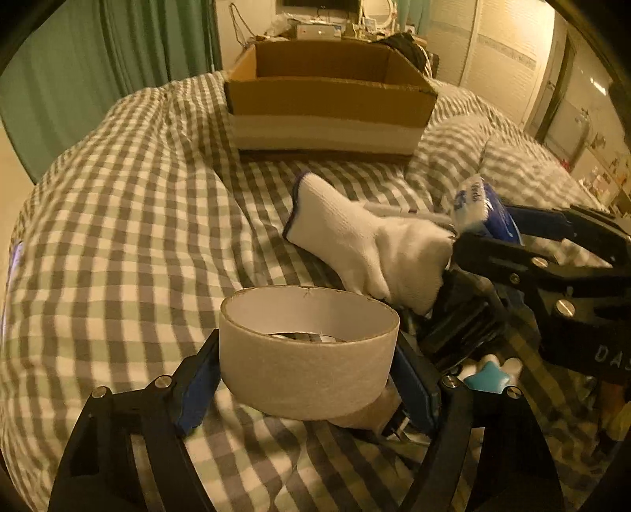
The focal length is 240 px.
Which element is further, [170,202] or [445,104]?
[445,104]

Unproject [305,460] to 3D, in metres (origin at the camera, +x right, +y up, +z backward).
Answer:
(-0.001, -0.104, -0.101)

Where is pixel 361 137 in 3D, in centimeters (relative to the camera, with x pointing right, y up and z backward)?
(6.0, 14.6, -23.4)

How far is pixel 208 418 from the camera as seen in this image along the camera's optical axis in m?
0.090

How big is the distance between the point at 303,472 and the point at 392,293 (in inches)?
4.74

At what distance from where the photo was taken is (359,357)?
72mm

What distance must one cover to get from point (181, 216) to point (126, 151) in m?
0.102

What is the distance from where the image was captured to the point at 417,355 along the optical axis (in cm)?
9.0

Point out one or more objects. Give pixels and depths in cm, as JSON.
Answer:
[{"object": "teal star", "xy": [484, 378], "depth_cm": 9.4}, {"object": "empty cardboard tape core", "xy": [308, 355], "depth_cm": 6.6}, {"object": "white knitted glove", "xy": [366, 244], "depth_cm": 15.5}]

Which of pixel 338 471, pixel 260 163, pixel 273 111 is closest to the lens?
pixel 338 471

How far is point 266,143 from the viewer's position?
0.243m

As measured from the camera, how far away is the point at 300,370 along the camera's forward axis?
6.7 centimetres

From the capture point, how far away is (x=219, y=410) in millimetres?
97

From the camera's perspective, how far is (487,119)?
33.1 cm

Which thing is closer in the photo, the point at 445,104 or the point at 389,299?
the point at 389,299

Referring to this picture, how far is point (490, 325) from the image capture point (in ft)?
0.337

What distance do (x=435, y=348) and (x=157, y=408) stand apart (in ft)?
0.444

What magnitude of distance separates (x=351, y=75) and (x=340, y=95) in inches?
7.57
